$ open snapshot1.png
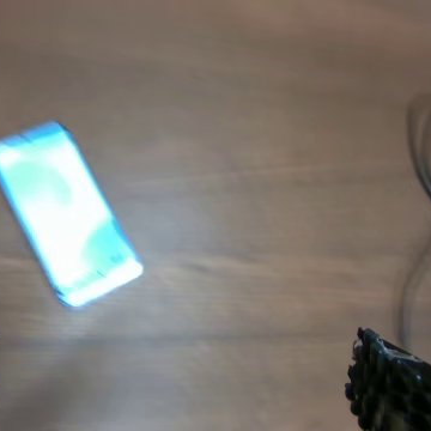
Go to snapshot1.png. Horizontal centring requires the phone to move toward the right.
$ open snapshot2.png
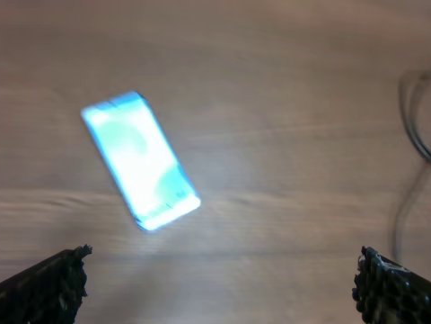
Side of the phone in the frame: left.
